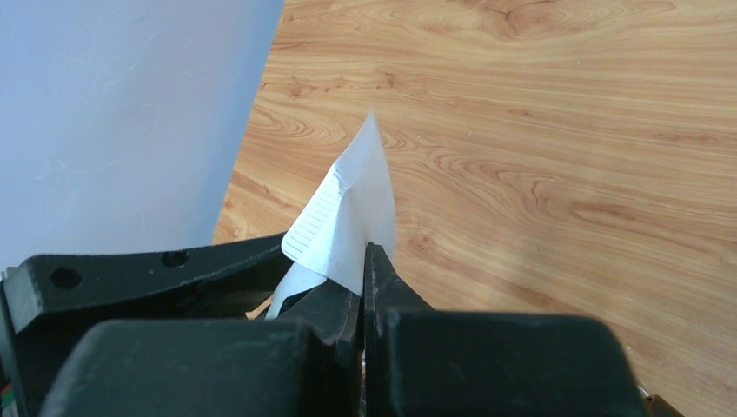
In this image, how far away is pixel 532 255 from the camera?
36.7 cm

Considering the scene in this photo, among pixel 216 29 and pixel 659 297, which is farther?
pixel 216 29

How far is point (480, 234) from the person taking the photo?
1.314ft

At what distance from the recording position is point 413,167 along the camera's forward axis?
1.512ft

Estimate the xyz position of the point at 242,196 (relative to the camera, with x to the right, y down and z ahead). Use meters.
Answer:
(-0.214, -0.017, 0.654)

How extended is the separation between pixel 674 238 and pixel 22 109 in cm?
74.7

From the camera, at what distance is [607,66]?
35.1 centimetres

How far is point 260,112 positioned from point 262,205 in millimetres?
172

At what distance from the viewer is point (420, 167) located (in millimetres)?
455

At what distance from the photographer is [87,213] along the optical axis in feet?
1.889

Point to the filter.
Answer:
(357,208)

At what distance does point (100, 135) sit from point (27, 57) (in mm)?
123

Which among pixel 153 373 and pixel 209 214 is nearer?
pixel 153 373

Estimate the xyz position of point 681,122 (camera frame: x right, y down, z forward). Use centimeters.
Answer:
(26.9, -7.1, 31.3)

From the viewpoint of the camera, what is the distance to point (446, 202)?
1.408 feet

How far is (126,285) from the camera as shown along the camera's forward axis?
0.120m

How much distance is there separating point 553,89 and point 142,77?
0.581 meters

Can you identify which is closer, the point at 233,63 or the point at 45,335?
the point at 45,335
